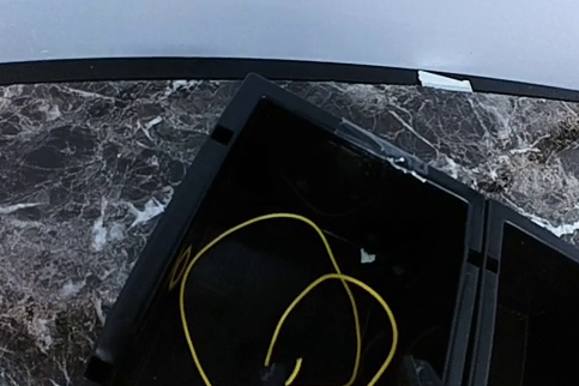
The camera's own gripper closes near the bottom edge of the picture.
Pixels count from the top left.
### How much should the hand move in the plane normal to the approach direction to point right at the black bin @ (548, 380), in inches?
It's 5.1 inches right and 4.7 inches down.

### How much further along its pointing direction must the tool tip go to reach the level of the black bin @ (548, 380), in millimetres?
Still 73 millimetres.

